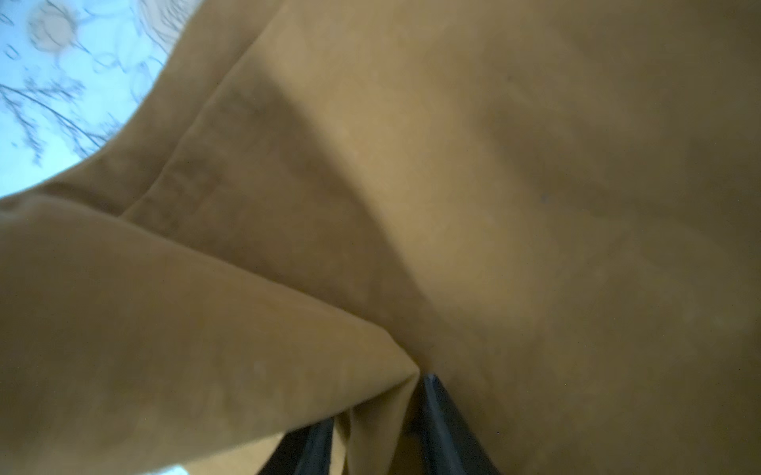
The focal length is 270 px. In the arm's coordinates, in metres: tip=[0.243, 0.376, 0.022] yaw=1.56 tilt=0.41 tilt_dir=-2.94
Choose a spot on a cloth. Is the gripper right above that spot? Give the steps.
Cloth: pixel (387, 190)
Spot straight below the gripper: (377, 389)
Error right in the image: about 0.002 m
Error up in the image: about 0.066 m
Image right, in the arm's axes = (cos(yaw), sin(yaw)) = (cos(1.56), sin(1.56)) = (0.011, 1.000)
Image up, in the arm's axes = (-sin(yaw), cos(yaw)) = (-1.000, 0.011)
Move = error right * image right + error up * image up = 0.002 * (0.011, 1.000) + 0.066 * (-1.000, 0.011) = (-0.066, 0.003) m
Goal = tip + move = (0.243, 0.376) + (-0.066, 0.003) = (0.177, 0.379) m
Length of the move = sqrt((-0.066)^2 + 0.003^2) = 0.066 m
Lined up (within 0.02 m)? 0.066 >= 0.02, so no
